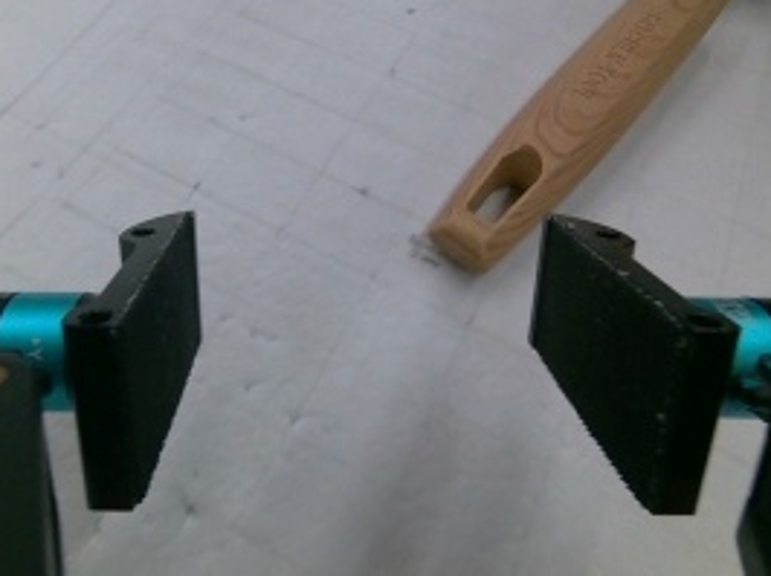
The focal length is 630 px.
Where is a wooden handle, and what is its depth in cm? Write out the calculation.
Pixel: (598, 91)
Opposite edges: (549, 78), (616, 138)
Size in pixels = √((616 - 549)² + (138 - 78)²) = 90 px
Actual size ≈ 2.2 cm
Distance from the camera = focal length × actual size / size in pixels = 630 × 2.2 / 90 = 15.4 cm
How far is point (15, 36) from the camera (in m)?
0.178
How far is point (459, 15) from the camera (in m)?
0.192
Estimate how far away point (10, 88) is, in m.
0.167
